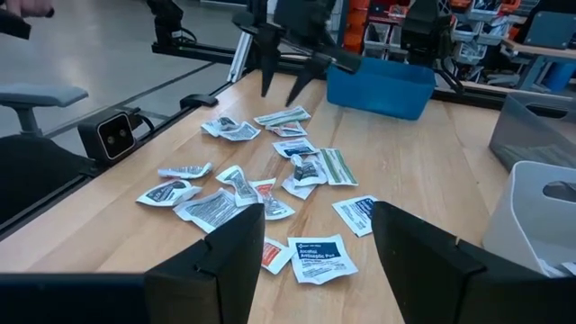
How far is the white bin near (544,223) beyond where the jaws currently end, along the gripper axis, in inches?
5.4 in.
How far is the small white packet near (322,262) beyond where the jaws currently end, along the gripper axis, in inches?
4.0 in.
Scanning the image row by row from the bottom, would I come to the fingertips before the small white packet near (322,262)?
No.
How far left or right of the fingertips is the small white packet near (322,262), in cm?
1.7 cm to the right.
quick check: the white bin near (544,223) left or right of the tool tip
Right.
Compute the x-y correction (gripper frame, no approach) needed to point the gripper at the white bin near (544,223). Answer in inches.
9.0 in to the right, then 3.7 in down.
